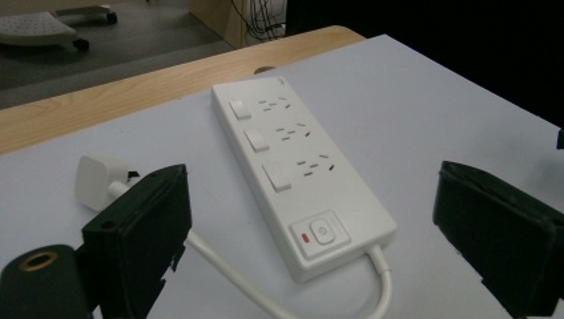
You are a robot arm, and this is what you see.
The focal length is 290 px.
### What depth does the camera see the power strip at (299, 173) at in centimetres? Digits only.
24.1

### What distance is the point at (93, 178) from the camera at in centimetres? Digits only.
20.7

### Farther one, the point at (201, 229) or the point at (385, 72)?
point at (385, 72)

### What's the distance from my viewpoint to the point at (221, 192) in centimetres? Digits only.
24.9

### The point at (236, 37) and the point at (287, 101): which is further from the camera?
point at (236, 37)

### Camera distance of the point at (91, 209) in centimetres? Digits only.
22.2

